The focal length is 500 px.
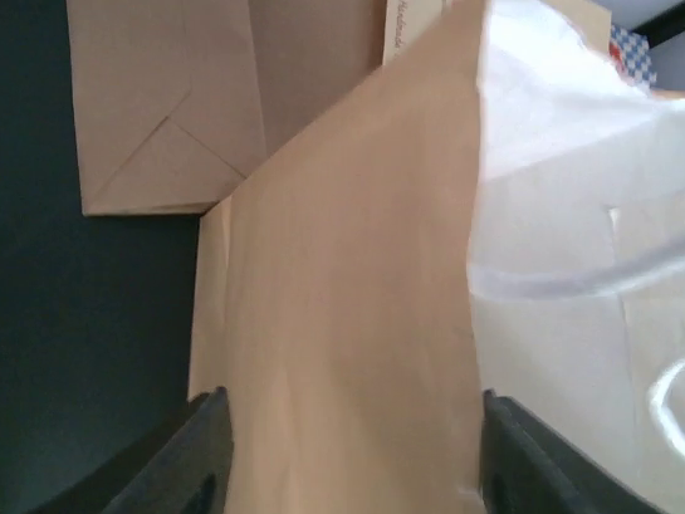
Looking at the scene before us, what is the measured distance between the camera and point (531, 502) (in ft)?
0.239

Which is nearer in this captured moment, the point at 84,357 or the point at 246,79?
the point at 84,357

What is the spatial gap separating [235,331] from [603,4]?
2.031 feet

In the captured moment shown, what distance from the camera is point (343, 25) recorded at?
393mm

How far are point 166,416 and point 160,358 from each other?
0.036 meters

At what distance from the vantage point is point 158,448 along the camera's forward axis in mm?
69

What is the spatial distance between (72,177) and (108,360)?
11.4 centimetres

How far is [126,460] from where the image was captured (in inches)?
2.57

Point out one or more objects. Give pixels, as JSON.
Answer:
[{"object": "paper bag", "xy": [339, 323]}]

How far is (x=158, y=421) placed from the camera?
30.7cm

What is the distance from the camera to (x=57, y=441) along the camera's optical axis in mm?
280

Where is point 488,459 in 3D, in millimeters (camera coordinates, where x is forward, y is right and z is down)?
(89, 26, 37)

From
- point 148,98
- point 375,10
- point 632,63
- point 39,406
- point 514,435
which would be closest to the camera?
point 514,435

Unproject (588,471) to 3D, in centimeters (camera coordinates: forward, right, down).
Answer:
(6.2, 3.1, 2.7)

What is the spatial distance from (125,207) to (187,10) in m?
0.140

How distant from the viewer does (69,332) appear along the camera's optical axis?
291 millimetres

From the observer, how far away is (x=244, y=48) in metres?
0.333

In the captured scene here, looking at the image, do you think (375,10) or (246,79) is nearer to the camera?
(246,79)
